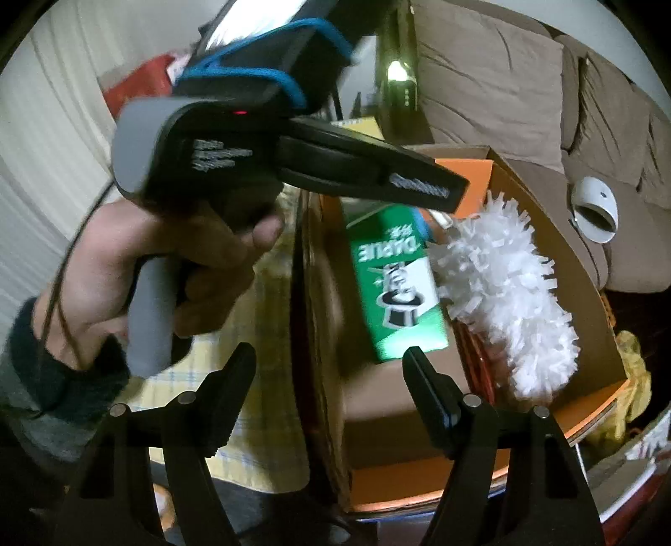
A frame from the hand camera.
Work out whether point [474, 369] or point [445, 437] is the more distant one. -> point [474, 369]
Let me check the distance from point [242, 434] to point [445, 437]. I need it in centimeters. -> 20.2cm
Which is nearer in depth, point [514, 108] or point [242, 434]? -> point [242, 434]
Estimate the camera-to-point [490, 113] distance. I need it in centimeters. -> 50.6cm
